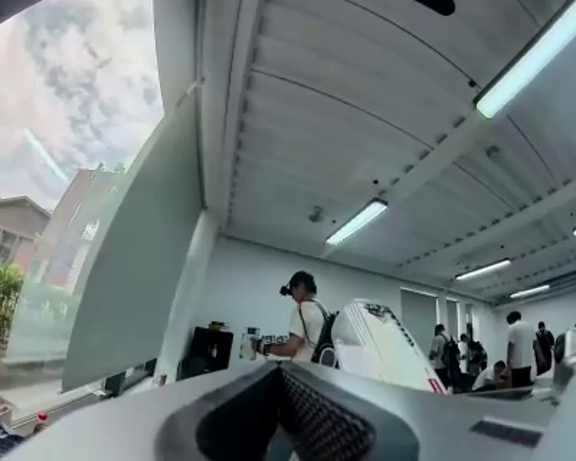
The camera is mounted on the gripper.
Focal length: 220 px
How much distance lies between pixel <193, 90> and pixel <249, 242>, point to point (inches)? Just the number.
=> 115.2
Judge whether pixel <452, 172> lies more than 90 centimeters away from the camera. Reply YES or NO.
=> YES
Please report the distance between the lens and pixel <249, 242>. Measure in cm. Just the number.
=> 399.6
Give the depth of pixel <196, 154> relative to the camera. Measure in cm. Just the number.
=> 193.5
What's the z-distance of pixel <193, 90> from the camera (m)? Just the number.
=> 1.349
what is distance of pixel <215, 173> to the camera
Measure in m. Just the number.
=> 2.314
